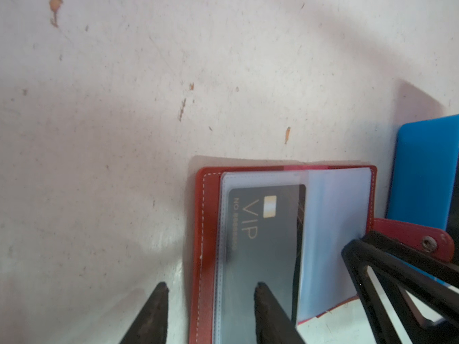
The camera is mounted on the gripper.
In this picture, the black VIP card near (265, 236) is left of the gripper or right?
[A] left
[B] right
[B] right
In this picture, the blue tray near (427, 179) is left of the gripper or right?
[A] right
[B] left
[A] right
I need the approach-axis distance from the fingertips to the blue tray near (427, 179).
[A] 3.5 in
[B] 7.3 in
[A] 3.5 in
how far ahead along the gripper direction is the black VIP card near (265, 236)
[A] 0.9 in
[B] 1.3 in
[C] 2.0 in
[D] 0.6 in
[B] 1.3 in
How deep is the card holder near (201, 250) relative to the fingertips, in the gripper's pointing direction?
0.7 in.
